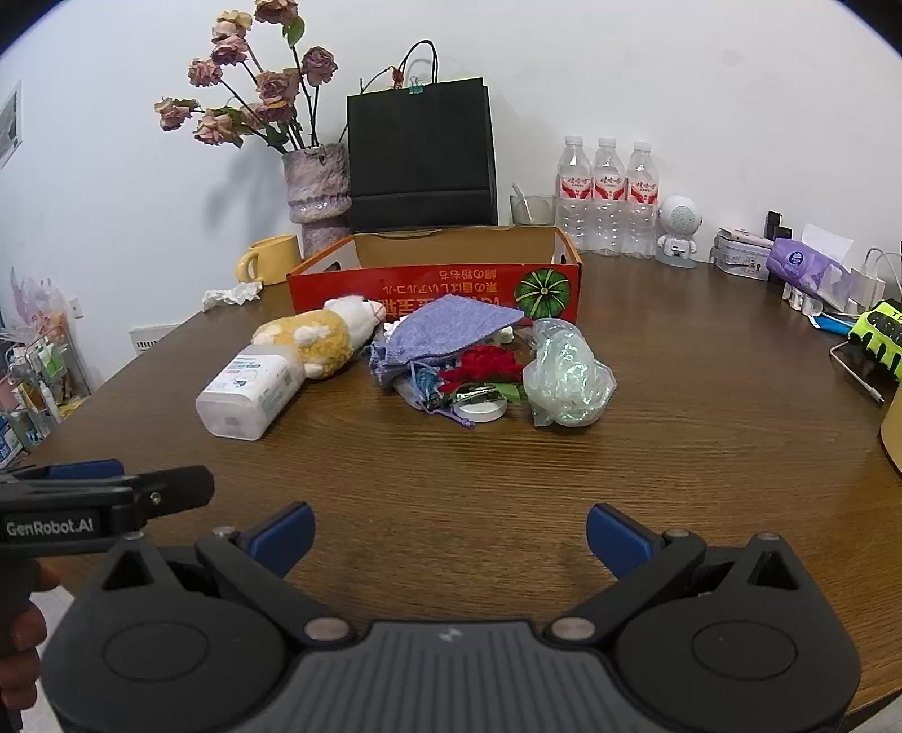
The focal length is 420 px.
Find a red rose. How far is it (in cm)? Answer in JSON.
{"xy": [486, 362], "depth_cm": 30.4}
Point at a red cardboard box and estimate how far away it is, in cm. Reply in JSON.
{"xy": [527, 268], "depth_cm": 40.8}
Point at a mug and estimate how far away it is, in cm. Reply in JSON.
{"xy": [270, 258], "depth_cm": 67.0}
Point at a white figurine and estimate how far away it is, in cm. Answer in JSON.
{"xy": [681, 220], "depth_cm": 62.0}
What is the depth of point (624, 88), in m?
0.559
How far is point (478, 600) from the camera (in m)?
0.189
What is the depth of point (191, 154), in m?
0.771
